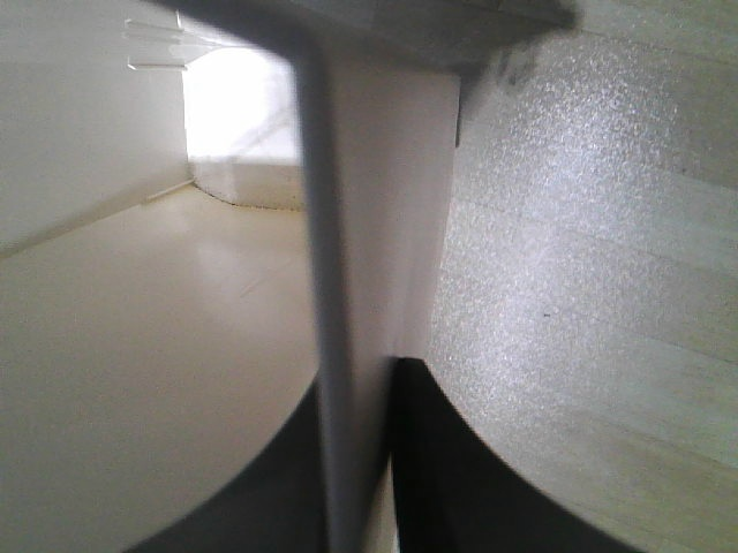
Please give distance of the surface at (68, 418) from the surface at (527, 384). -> ~63.4 cm.
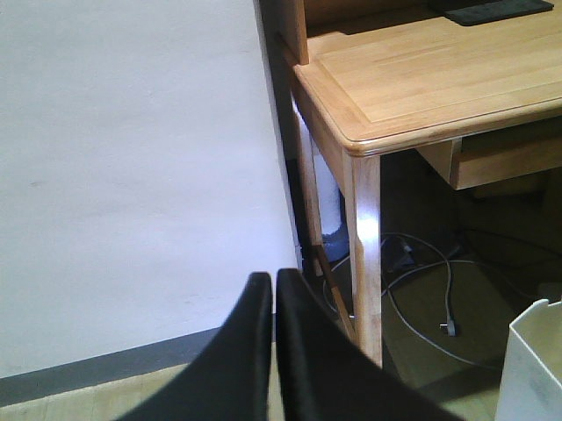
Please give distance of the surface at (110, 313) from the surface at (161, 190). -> ~35.4 cm.
